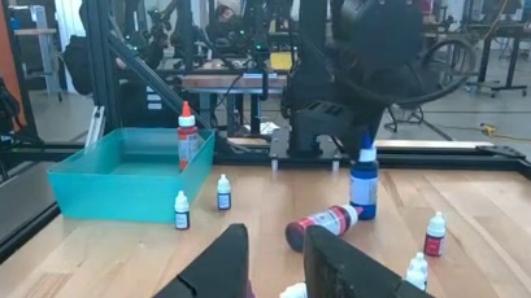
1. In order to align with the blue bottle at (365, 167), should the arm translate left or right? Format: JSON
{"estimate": "right"}
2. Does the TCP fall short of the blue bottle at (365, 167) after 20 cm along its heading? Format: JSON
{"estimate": true}
